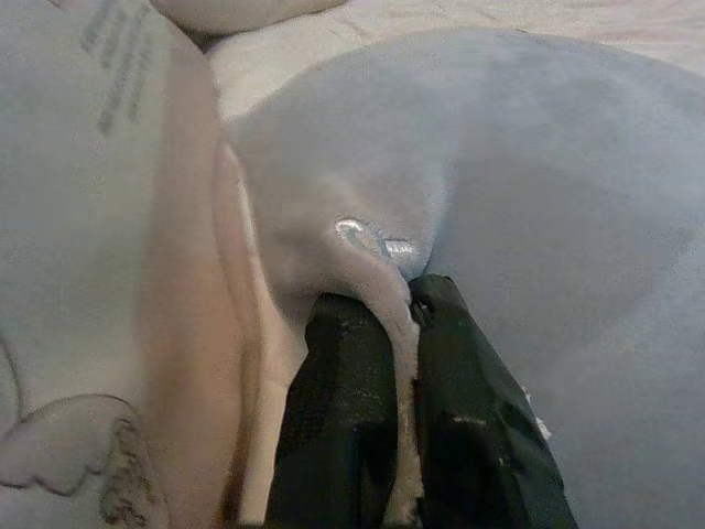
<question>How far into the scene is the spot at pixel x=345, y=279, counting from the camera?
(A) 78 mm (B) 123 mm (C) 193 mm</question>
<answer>(A)</answer>
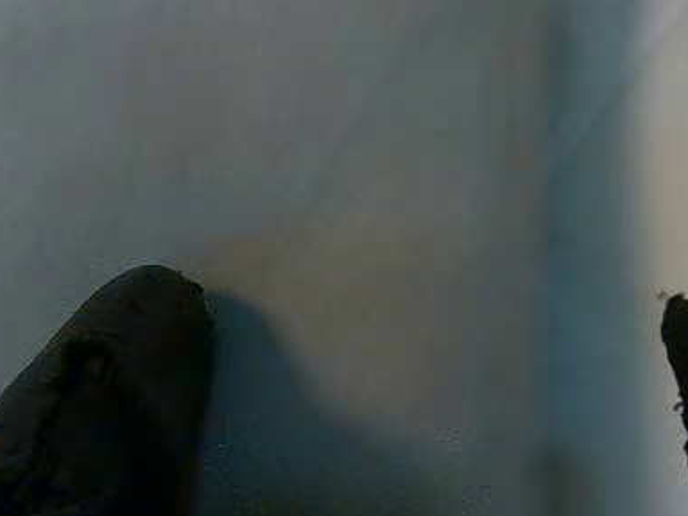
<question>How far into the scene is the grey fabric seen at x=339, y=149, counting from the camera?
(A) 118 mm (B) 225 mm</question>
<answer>(A)</answer>
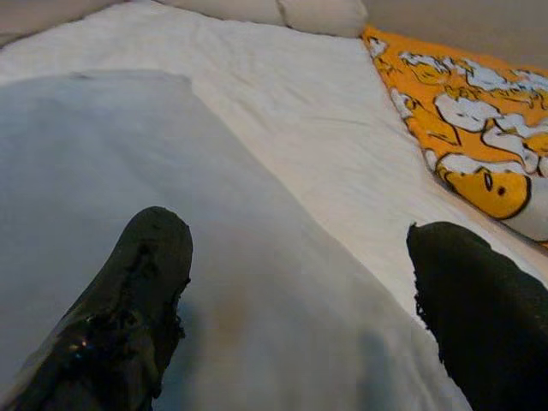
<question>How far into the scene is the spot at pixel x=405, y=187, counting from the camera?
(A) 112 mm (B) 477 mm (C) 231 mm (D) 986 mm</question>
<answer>(B)</answer>
